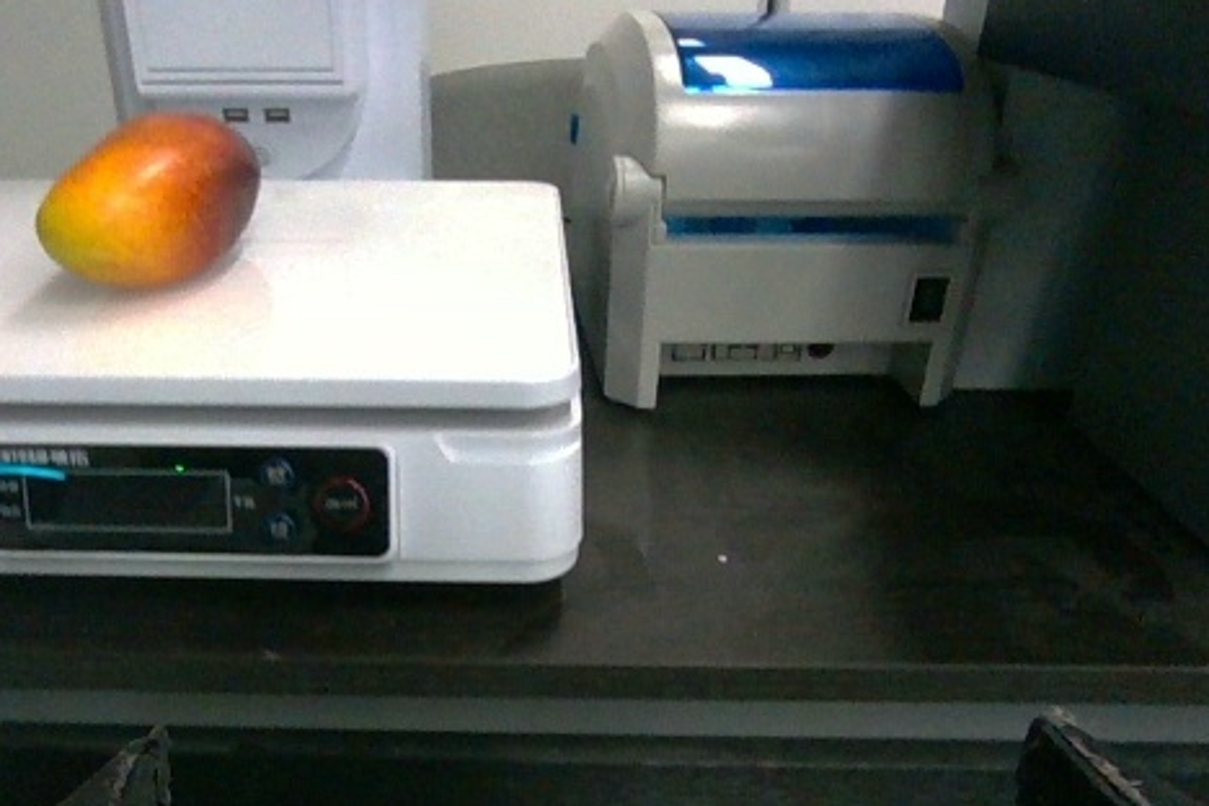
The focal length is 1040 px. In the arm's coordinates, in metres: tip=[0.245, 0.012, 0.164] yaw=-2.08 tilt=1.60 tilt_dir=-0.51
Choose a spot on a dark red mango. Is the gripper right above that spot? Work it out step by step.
Dark red mango: at (151, 200)
Going straight down, the gripper lands: below the picture
Gap right in the picture ~ -0.134 m
Gap up in the picture ~ 0.299 m
Picture right, in the arm's axes = (cos(yaw), sin(yaw)) = (cos(-2.08), sin(-2.08)) = (-0.487, -0.873)
Picture up, in the arm's axes = (-sin(yaw), cos(yaw)) = (0.873, -0.487)
Move = gap right * picture right + gap up * picture up = -0.134 * (-0.487, -0.873) + 0.299 * (0.873, -0.487) = (0.326, -0.029) m
Goal = tip + move = (0.245, 0.012) + (0.326, -0.029) = (0.571, -0.017) m
Distance to move = sqrt(0.326**2 + (-0.029)**2) = 0.327 m
Lined up (within 0.02 m)? 0.327 >= 0.02, so no
